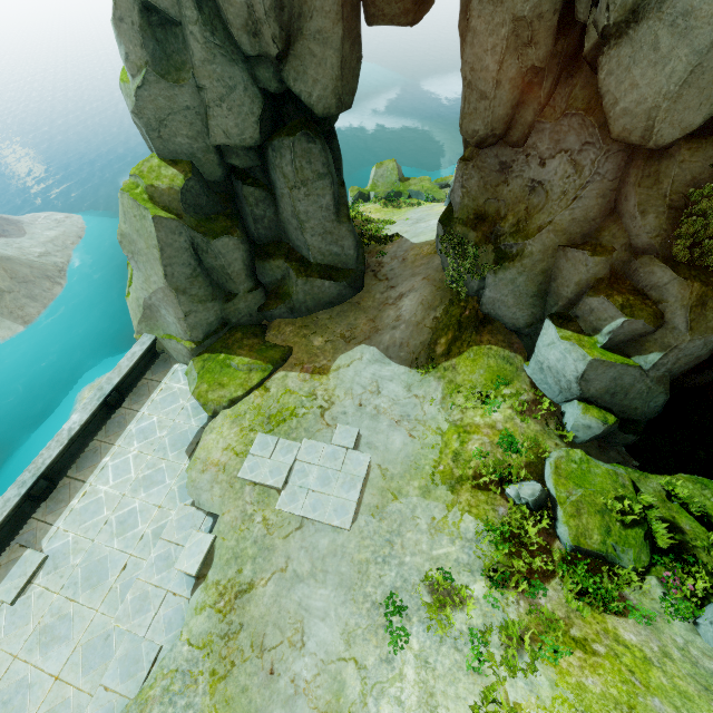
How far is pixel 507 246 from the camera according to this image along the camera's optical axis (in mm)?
11219

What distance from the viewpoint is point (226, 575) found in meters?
10.0

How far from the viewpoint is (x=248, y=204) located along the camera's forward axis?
48.6 ft

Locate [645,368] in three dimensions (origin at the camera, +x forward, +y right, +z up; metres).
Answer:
(9.41, 7.63, -0.31)

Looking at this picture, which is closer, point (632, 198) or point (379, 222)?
point (632, 198)

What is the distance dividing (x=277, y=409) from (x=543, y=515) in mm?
9000

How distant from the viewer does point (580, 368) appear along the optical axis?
9.73 m

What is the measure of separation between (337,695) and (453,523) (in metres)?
4.81

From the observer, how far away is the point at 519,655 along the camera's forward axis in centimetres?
753

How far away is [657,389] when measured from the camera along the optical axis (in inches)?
384

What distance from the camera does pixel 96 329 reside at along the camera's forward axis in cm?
3738

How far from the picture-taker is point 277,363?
14406 millimetres

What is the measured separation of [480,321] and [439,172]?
162 ft

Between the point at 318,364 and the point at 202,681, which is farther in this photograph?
the point at 318,364

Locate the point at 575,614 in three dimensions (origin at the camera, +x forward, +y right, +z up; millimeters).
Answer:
(8055, 4946, -5827)

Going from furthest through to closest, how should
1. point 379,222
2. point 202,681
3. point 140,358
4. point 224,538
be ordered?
point 379,222
point 140,358
point 224,538
point 202,681

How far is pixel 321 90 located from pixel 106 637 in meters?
17.4

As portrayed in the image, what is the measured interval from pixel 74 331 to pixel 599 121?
4424 centimetres

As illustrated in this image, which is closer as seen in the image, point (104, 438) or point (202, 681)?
point (202, 681)

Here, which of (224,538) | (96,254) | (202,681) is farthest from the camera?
(96,254)

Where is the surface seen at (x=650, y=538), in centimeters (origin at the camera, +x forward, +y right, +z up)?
(880, 725, -450)

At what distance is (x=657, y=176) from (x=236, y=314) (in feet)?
48.6

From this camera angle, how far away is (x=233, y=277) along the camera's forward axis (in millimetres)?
15008
